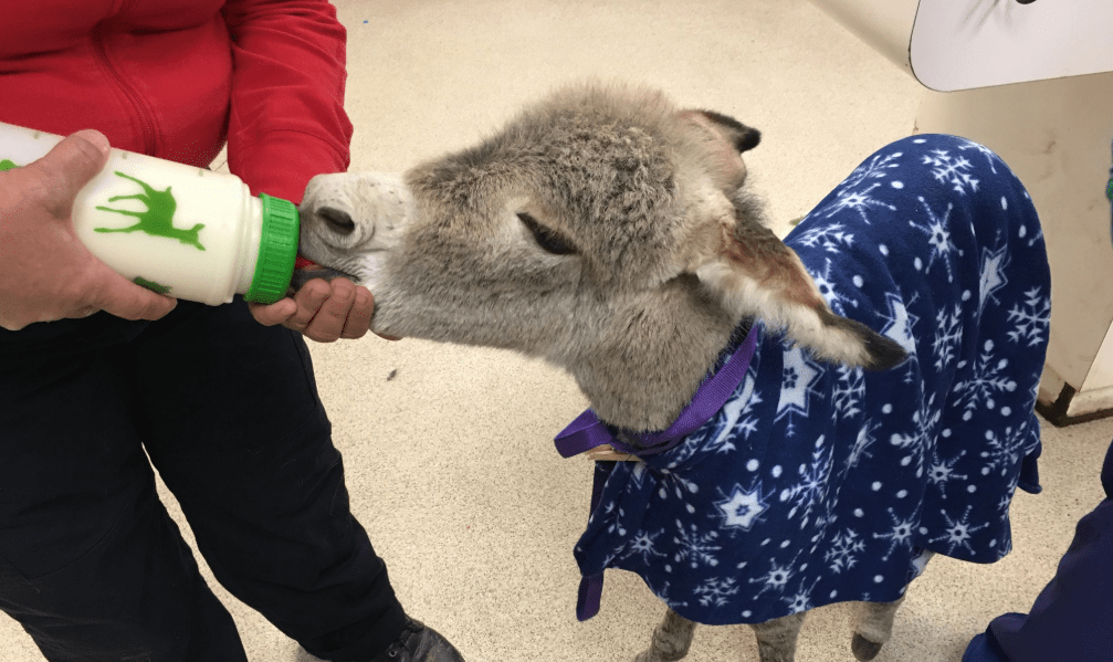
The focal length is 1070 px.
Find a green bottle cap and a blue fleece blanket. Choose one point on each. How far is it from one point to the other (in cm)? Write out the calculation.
Green bottle cap: pixel (275, 251), depth ≈ 78.3 cm
Blue fleece blanket: pixel (859, 432), depth ≈ 98.1 cm
Difference in the image plane ≈ 50.8 cm
Depth difference = 98.1 − 78.3 = 19.8 cm
Total distance = √(difference in the image plane² + depth difference²) = √(50.8² + 19.8²) = 54.5 cm
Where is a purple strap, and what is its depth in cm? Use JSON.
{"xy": [649, 444], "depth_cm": 90.3}
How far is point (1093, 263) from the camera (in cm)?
138.3
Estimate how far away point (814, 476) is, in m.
0.927
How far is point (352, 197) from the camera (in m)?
0.804
